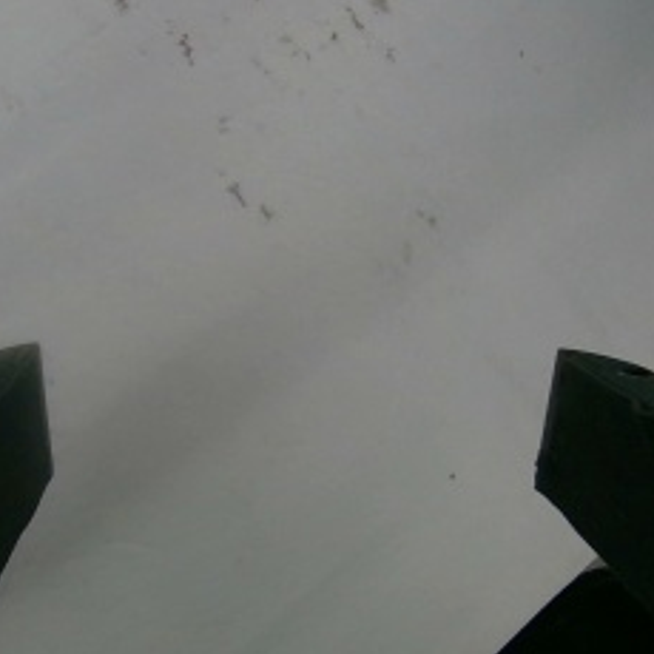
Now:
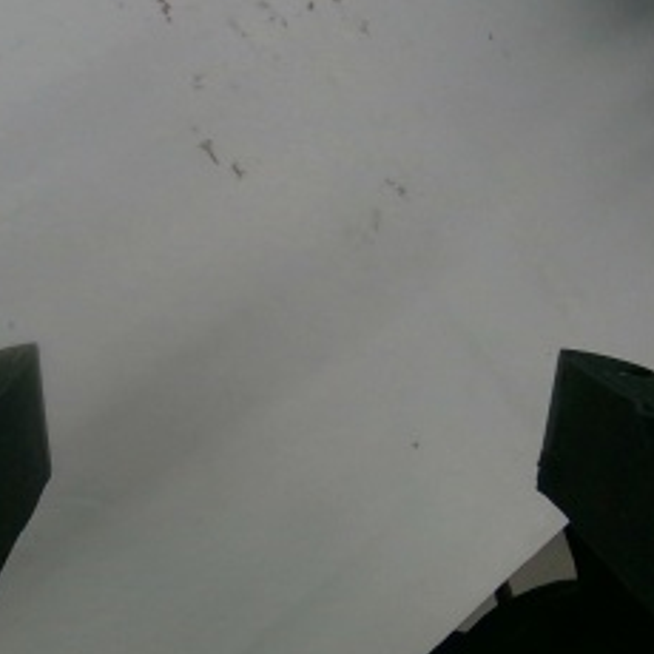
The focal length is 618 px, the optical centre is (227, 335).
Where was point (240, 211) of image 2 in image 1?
[270, 254]
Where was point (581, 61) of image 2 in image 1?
[617, 71]
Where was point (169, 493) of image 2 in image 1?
[210, 534]
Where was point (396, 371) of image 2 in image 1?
[430, 403]
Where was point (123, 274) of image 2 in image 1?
[157, 324]
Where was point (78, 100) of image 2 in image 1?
[105, 153]
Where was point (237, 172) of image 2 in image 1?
[265, 213]
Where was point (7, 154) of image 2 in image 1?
[38, 212]
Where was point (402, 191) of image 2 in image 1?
[432, 222]
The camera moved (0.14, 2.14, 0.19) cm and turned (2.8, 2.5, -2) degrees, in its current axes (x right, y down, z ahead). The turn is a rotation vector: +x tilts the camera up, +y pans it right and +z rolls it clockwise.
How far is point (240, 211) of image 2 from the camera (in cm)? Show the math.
Same point in image 1: (270, 254)
Lens distortion: small
With the camera's turn undone = (270, 254) rotated by (-2.8, -2.5, 2) degrees = (245, 286)
Parallax in y = 286 - 211 = 75 px
Pixels from centre = 286 - 335 = -49 px
Depth = (focal length × move down - pixels from centre × move ahead) / parallax = (618 × 2.14 - (-49) × 0.19) / 75 = (1322.52 - (-9.31)) / 75 = 1331.83 / 75 = 17.8 cm
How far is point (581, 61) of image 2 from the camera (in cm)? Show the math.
Same point in image 1: (617, 71)
Lens distortion: small
With the camera's turn undone = (617, 71) rotated by (-2.8, -2.5, 2) degrees = (582, 125)
Parallax in y = 125 - 61 = 64 px
Pixels from centre = 125 - 335 = -210 px
Depth = (focal length × move down - pixels from centre × move ahead) / parallax = (618 × 2.14 - (-210) × 0.19) / 64 = (1322.52 - (-39.9)) / 64 = 1362.42 / 64 = 21.3 cm
